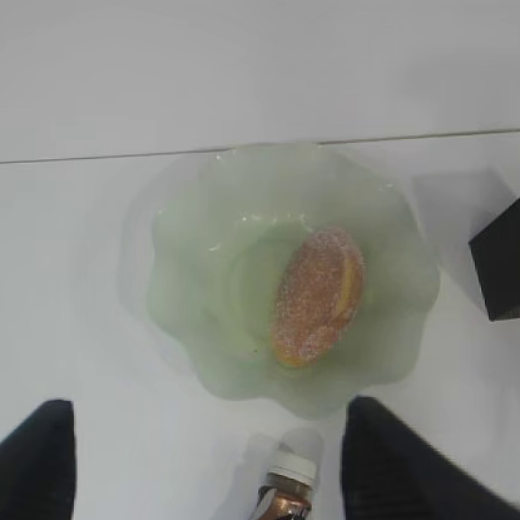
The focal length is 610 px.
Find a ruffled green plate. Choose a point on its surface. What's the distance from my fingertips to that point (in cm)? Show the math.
Where the fingertips would meet: pixel (209, 441), depth ≈ 12.0 cm
Ruffled green plate: pixel (226, 237), depth ≈ 51.9 cm
Forward = object depth - fingertip depth = 51.9 - 12.0 = 39.9 cm
Right of the fingertips ≈ 2.1 cm
Down from the fingertips ≈ -6.7 cm
Total distance = √(forward² + right² + down²) = √(39.9² + 2.1² + (-6.7)²) = 40.5 cm
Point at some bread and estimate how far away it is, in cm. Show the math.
Pixel: (320, 288)
Edges: (290, 366), (344, 231)
Size in pixels = √((344 - 290)² + (366 - 231)²) = 145 px
True size ≈ 11.3 cm
Distance = focal length × true size / size in pixels = 610 × 11.3 / 145 = 47.5 cm
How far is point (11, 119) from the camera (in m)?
0.562
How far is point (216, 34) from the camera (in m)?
0.596
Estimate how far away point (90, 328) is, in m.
0.502
